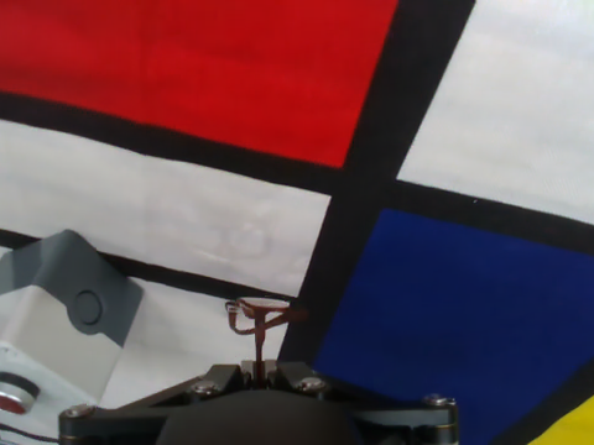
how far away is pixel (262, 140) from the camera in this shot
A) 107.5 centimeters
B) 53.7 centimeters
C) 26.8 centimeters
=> C
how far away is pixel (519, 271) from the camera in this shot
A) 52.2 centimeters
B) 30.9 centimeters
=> B
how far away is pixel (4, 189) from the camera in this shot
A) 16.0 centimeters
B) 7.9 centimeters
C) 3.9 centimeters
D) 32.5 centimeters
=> D
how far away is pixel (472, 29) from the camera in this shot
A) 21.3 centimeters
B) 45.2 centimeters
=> A
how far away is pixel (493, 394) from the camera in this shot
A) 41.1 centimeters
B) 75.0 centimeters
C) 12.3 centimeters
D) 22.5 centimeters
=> A
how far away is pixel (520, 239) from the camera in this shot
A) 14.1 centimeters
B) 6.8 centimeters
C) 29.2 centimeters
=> C
